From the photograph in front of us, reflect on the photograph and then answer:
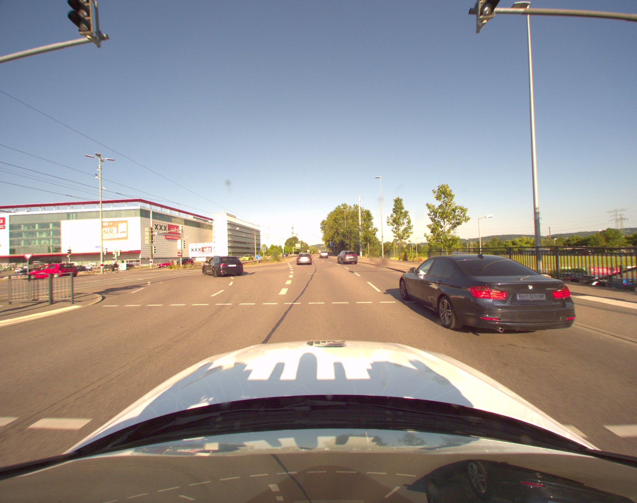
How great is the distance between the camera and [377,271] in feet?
56.4

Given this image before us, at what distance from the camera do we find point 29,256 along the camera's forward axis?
28363 millimetres

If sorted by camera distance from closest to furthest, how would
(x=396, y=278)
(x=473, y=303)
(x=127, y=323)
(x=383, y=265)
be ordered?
(x=473, y=303), (x=127, y=323), (x=396, y=278), (x=383, y=265)

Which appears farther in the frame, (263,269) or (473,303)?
(263,269)

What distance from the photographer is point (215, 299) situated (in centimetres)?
820

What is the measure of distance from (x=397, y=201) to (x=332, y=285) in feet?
80.6

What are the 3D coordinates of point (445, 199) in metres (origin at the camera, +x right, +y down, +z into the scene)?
(10.86, -4.39, 21.09)

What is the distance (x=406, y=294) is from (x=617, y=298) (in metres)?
5.41

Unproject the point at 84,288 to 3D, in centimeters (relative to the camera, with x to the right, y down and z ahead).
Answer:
(-1228, 193, 1227)

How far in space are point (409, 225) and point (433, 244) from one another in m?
10.9

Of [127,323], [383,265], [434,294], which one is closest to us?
[434,294]

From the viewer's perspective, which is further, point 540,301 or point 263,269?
point 263,269

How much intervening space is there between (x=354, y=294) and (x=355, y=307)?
6.66ft

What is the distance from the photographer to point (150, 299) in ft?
27.8

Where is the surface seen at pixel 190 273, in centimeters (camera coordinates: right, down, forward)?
(-1113, 195, 1997)

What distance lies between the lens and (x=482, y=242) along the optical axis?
22825 mm

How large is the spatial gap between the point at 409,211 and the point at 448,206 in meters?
11.2

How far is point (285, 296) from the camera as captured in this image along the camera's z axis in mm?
8450

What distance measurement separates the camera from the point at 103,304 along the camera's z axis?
309 inches

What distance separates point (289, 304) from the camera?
23.0 ft

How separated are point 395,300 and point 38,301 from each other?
11.9m

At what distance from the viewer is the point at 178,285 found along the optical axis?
12550mm

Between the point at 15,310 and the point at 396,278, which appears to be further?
the point at 396,278
